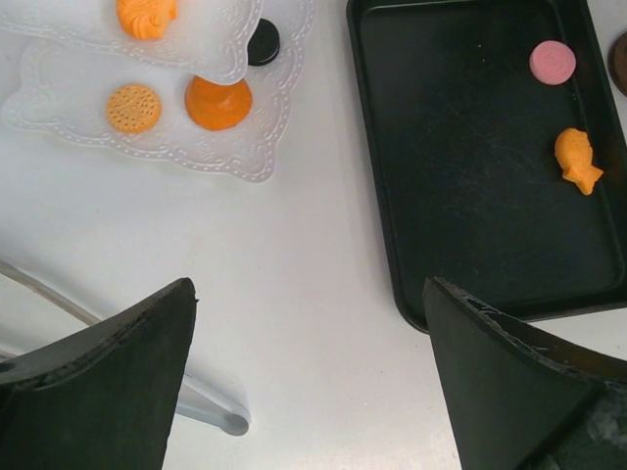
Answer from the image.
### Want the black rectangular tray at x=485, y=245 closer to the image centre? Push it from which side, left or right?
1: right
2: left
1

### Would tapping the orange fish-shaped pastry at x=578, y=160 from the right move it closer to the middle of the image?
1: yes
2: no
1

